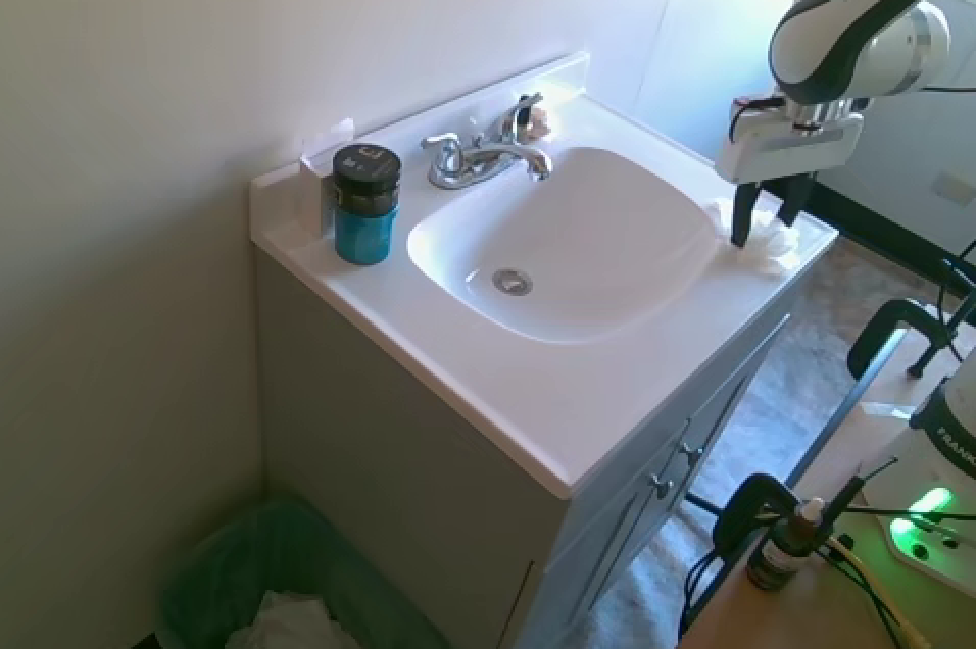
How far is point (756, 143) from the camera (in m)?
0.901
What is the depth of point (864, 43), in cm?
71.9
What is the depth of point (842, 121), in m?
0.929
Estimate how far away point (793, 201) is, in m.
1.011
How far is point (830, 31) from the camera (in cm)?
73.0
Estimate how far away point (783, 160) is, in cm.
93.6
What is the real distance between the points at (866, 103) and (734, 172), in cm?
17.9
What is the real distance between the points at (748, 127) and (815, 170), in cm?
15.3
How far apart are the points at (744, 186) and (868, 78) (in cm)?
21.2
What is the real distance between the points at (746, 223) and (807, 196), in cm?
9.7
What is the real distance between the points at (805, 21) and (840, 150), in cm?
27.5
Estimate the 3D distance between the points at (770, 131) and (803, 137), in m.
0.062
